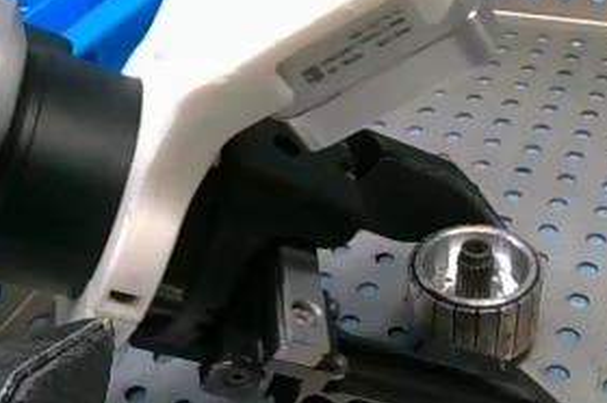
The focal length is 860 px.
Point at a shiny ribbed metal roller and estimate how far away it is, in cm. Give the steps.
Pixel: (475, 276)
Endpoints: (411, 281), (538, 298)
Apparent size = sqrt((538 - 411)^2 + (298 - 281)^2) = 128 px
Physical size: about 3.2 cm
Depth = focal length * physical size / apparent size = 860 * 3.2 / 128 = 21.5 cm
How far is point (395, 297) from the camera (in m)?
0.25
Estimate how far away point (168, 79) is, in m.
0.15
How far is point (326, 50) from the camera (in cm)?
13.6
